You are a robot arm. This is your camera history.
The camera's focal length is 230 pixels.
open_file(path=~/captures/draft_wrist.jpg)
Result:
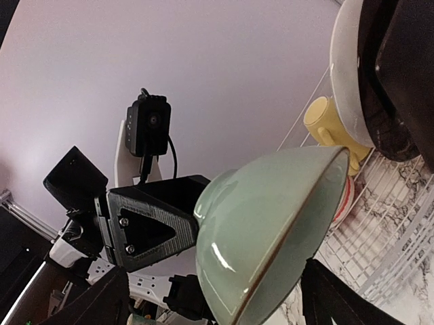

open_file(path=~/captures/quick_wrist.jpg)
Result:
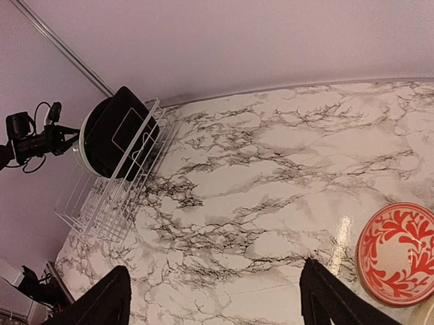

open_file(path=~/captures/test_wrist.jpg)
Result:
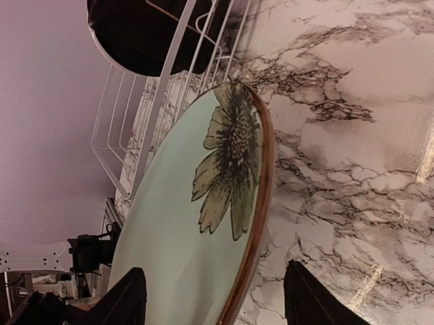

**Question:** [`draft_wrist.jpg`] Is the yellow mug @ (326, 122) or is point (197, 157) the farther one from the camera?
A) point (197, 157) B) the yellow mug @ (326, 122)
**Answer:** A

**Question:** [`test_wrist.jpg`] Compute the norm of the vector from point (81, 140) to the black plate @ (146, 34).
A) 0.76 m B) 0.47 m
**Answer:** B

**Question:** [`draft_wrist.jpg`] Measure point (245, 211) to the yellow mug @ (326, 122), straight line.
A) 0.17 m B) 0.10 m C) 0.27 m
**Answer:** C

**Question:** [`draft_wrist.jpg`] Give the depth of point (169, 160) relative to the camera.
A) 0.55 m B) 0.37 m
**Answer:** A

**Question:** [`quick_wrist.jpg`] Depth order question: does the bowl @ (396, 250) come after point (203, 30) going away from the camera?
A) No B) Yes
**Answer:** A

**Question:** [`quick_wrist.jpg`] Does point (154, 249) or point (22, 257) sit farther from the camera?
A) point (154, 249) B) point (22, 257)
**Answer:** B

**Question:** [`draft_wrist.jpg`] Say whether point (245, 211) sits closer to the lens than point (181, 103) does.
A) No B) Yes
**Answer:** B

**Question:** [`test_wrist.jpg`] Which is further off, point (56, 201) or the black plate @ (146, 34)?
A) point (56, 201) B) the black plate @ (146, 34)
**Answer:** A

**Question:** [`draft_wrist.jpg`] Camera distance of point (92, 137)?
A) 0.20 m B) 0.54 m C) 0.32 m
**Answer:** B

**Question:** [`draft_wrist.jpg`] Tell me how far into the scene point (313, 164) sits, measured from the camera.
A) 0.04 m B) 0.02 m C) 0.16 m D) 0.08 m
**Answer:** D

